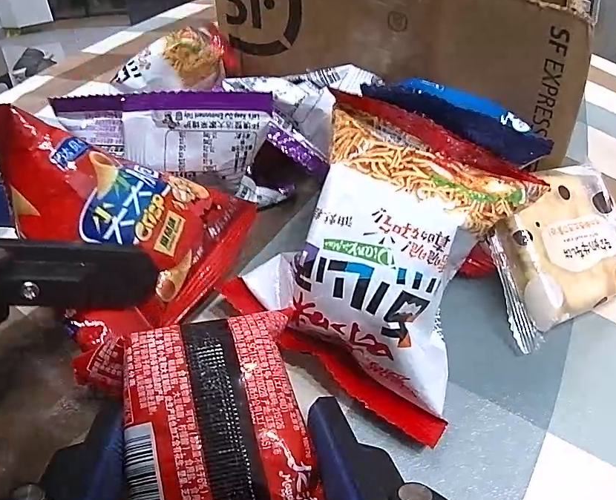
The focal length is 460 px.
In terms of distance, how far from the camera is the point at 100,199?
0.357 ft

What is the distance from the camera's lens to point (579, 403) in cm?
13.4

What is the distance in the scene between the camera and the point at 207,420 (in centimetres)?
9.0

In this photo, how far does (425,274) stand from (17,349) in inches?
5.71

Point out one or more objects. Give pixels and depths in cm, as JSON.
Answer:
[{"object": "cream pastry packet", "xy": [562, 252], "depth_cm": 15.6}, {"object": "red crisp bag", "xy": [123, 216], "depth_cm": 11.3}, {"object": "open SF cardboard box", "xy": [407, 7], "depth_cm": 17.9}, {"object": "white noodle-snack bag", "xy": [384, 260], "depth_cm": 12.1}]

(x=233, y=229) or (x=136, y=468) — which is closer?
(x=136, y=468)

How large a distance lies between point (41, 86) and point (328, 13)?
0.313 meters

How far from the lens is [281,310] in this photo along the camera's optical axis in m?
0.137

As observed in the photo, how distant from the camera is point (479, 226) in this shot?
12.4 cm

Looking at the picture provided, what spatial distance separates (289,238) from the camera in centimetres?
19.2

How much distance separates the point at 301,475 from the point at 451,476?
59mm

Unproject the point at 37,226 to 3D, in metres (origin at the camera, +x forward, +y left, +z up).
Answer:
(0.102, 0.069, 0.007)

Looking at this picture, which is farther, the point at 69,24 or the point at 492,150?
the point at 69,24

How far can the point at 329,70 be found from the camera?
0.185 meters

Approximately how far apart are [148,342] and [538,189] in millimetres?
126

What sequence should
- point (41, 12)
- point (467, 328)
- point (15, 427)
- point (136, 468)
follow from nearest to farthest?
1. point (136, 468)
2. point (15, 427)
3. point (467, 328)
4. point (41, 12)

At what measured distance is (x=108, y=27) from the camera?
2.584 meters

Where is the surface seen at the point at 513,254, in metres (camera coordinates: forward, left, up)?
(0.157, -0.076, 0.000)
